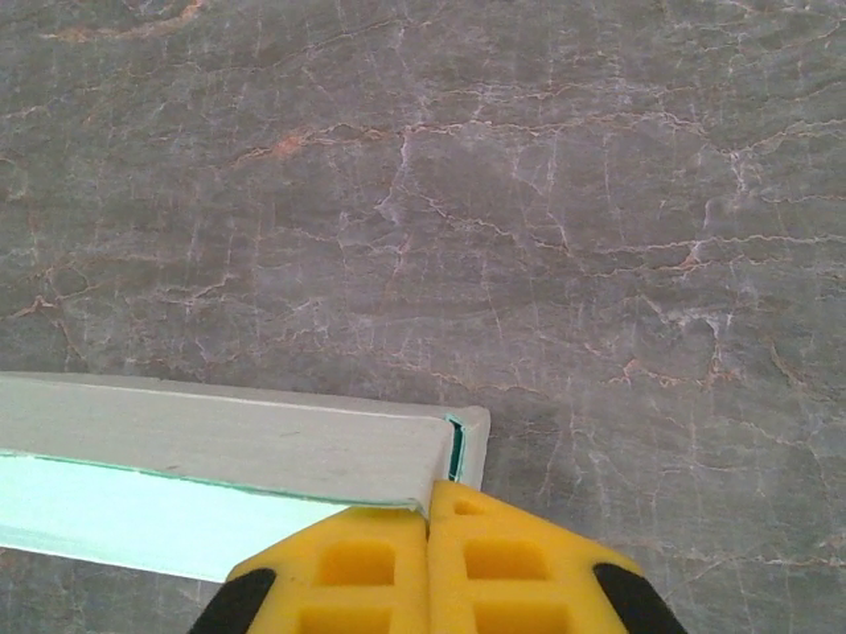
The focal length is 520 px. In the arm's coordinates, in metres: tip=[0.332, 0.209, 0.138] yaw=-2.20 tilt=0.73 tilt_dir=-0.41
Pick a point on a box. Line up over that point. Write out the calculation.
Box: at (197, 456)
Spot straight below the gripper: (487, 474)
Error right in the picture: about -0.039 m
Error up in the picture: about 0.009 m
Picture right, in the arm's axes = (cos(yaw), sin(yaw)) = (cos(-2.20), sin(-2.20)) = (-0.589, -0.808)
Picture up, in the arm's axes = (-sin(yaw), cos(yaw)) = (0.808, -0.589)
Move = error right * picture right + error up * picture up = -0.039 * (-0.589, -0.808) + 0.009 * (0.808, -0.589) = (0.030, 0.026) m
Goal = tip + move = (0.332, 0.209) + (0.030, 0.026) = (0.362, 0.235) m
Length of the move = sqrt(0.030^2 + 0.026^2) = 0.040 m
Lined up before moving (within 0.02 m)? 0.040 >= 0.02, so no
